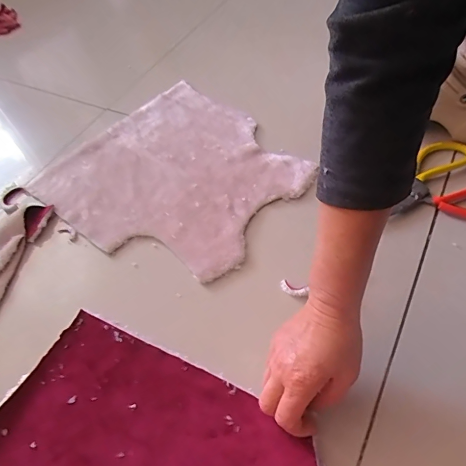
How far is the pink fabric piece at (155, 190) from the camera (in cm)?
56.7
